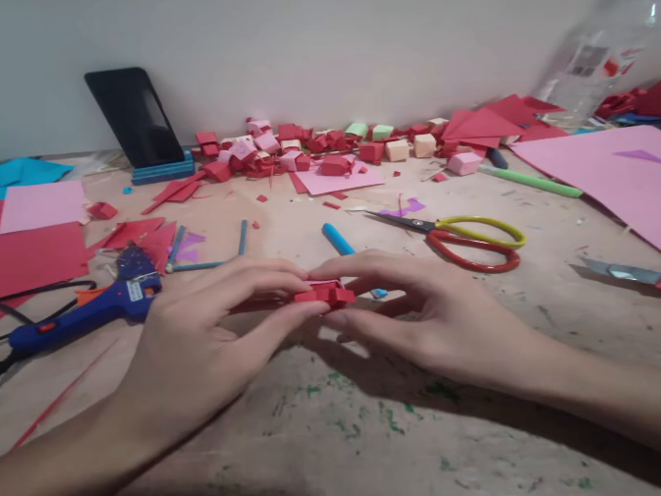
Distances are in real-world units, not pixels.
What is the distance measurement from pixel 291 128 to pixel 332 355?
411 millimetres

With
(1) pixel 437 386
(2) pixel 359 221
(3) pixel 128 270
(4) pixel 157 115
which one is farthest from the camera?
(4) pixel 157 115

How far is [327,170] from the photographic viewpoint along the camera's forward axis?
0.409 meters

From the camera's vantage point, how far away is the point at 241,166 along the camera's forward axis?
417 mm

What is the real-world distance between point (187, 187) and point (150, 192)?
0.054 metres

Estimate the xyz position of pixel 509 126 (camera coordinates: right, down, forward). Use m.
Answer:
(0.264, -0.241, 0.462)

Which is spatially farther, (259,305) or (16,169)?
(16,169)

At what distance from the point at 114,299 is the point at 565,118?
2.132 feet

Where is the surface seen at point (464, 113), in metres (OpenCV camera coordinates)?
(0.196, -0.264, 0.449)

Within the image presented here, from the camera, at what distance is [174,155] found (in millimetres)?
438

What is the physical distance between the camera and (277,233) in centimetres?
34.3

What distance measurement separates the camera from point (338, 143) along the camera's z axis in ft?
1.481

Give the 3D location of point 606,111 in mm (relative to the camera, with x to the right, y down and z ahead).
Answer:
(443, -293, 509)

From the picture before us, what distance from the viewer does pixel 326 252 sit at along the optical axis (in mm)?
323

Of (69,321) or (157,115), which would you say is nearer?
(69,321)

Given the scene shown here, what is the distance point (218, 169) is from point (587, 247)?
0.440 metres

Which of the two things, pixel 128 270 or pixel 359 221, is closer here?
pixel 128 270

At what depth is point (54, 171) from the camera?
0.432m

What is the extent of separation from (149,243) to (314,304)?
233 mm

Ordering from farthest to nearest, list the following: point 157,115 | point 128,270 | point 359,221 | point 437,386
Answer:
point 157,115 → point 359,221 → point 128,270 → point 437,386

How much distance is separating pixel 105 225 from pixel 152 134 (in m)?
0.189

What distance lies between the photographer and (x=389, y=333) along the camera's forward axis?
7.35 inches

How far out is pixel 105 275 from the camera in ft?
0.987
